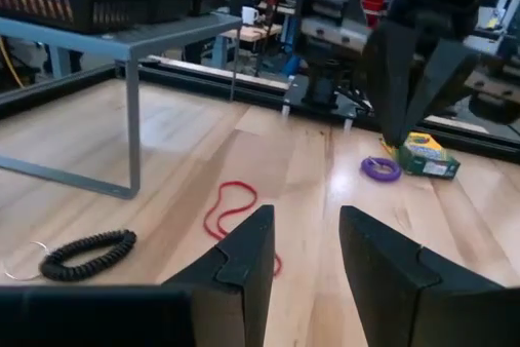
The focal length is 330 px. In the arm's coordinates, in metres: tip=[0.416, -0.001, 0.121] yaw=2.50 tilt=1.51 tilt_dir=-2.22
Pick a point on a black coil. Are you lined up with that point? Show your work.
Black coil: at (86, 254)
Going straight down, the gripper lands: below the image
Error right in the image ≈ -0.132 m
Error up in the image ≈ 0.097 m
Image right, in the arm's axes = (cos(yaw), sin(yaw)) = (cos(2.50), sin(2.50)) = (-0.801, 0.598)
Image up, in the arm's axes = (-sin(yaw), cos(yaw)) = (-0.598, -0.801)
Move = error right × image right + error up × image up = -0.132 × (-0.801, 0.598) + 0.097 × (-0.598, -0.801) = (0.048, -0.157) m
New position = tip + move = (0.416, -0.001) + (0.048, -0.157) = (0.464, -0.158) m
Distance to move = √(0.048² + (-0.157)²) = 0.164 m
Lined up (within 0.02 m)? 0.164 ≥ 0.02, so no
